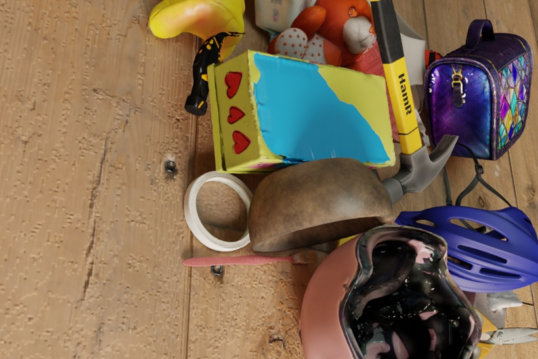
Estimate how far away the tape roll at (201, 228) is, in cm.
68.0
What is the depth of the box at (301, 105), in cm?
69.5
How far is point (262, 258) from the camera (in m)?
0.685
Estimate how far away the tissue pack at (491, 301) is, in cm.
100.2
